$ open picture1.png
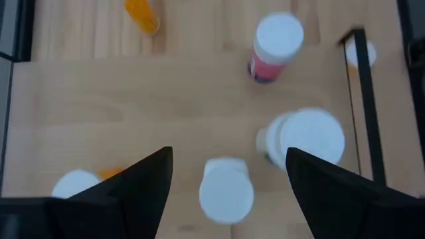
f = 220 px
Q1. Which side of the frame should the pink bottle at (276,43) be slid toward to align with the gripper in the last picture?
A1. left

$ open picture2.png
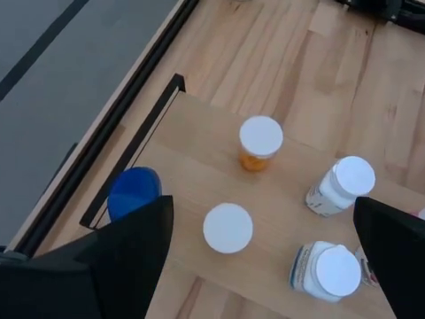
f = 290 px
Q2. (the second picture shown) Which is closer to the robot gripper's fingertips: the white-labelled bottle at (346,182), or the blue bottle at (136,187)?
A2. blue bottle

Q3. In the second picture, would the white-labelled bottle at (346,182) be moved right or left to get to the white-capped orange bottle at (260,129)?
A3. left

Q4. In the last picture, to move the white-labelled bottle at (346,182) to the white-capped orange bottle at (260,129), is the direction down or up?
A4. up

